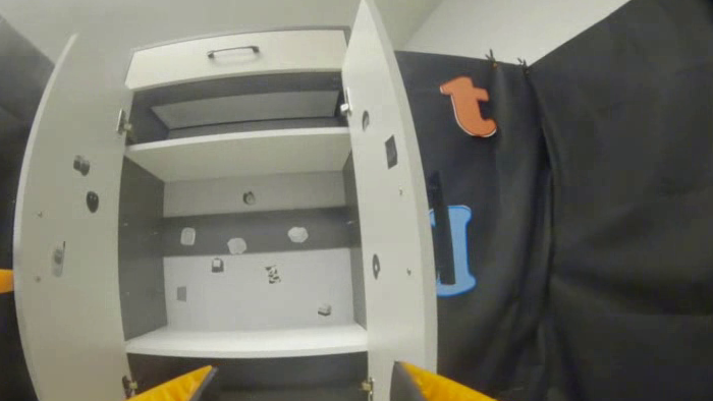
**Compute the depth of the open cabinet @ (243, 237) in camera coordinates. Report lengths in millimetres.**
791 mm

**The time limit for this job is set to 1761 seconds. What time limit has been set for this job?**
1761 seconds.

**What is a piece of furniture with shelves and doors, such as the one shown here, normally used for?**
Storing household items.

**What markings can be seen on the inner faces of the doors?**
They bear several small, scattered grey and dark sticker-like patches.

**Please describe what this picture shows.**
The picture shows a white cabinet with its doors open and its shelves empty, beside dark fabric bearing an orange letter-like shape and a blue one, with orange gripper tips at the lower edge.

